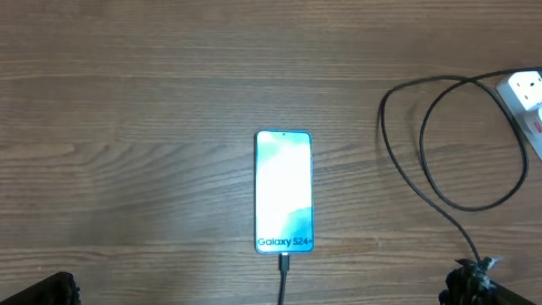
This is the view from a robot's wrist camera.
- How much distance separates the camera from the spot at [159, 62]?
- 47.5 cm from the camera.
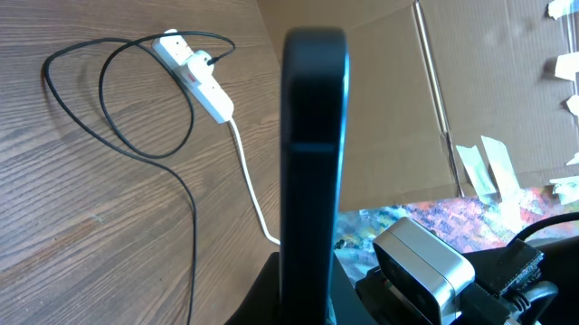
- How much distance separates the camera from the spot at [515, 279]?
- 15.9 cm from the camera.
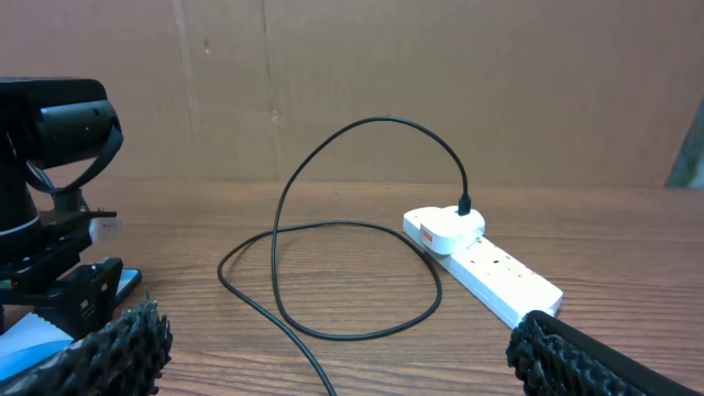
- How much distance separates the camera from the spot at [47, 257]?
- 25.0 cm from the camera.
